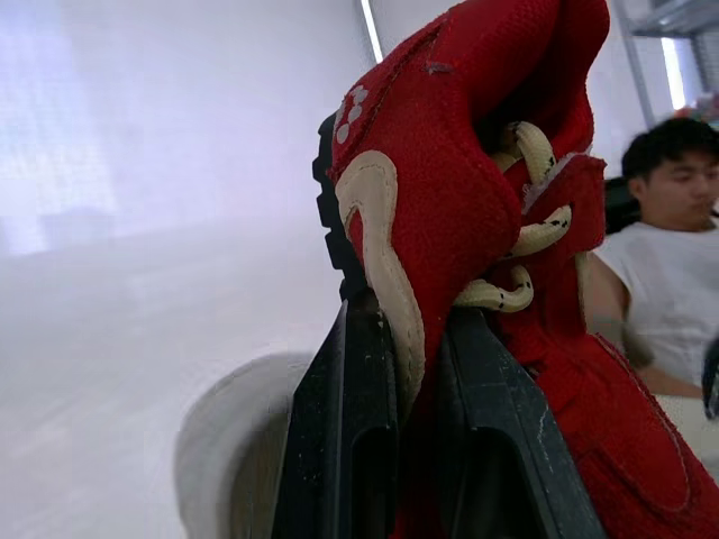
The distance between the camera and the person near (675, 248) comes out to 95.1 centimetres.
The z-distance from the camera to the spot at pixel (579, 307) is 9.7 centimetres.
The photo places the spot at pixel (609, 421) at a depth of 8.4 centimetres.
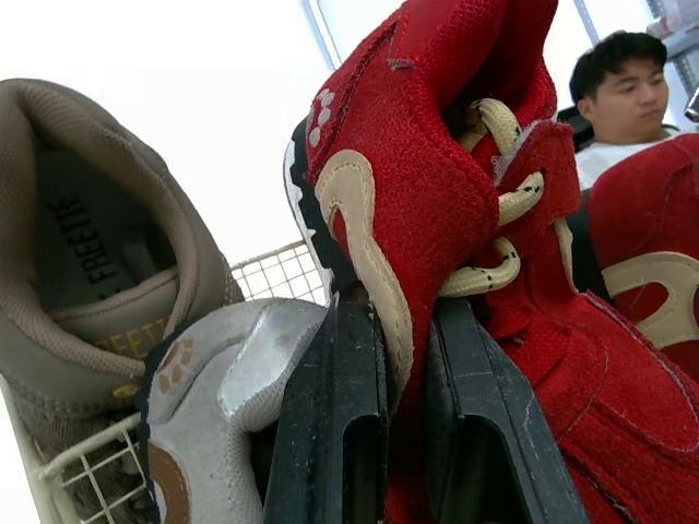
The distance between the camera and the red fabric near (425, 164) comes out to 7.5 centimetres.
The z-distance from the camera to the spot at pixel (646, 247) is 15.9 centimetres.
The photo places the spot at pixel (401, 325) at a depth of 7.3 centimetres.
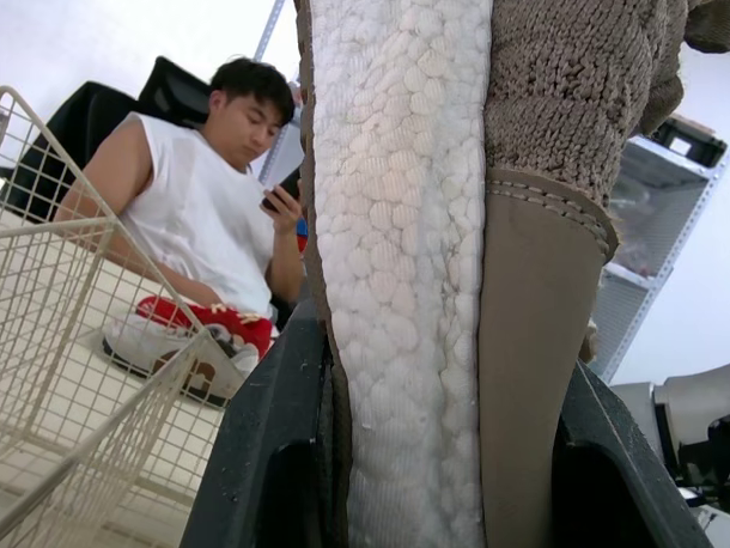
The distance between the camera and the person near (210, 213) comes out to 103.0 centimetres.
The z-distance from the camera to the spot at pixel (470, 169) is 6.6 centimetres.
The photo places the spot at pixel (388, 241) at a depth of 6.3 centimetres.
